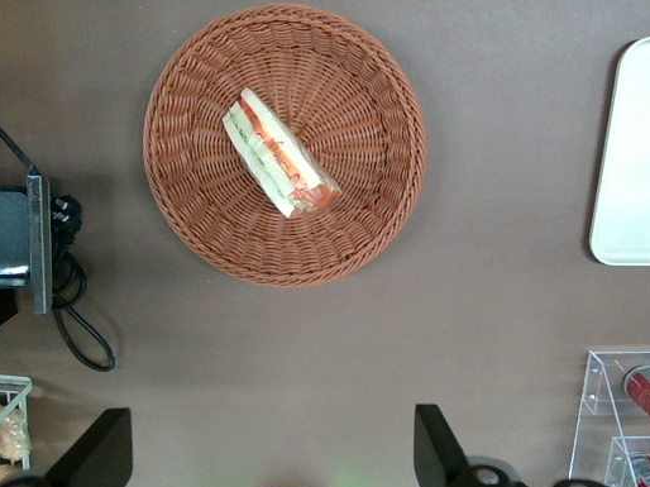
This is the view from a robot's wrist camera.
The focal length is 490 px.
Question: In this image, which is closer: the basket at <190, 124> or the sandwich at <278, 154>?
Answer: sandwich

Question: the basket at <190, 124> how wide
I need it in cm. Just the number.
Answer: 29.0

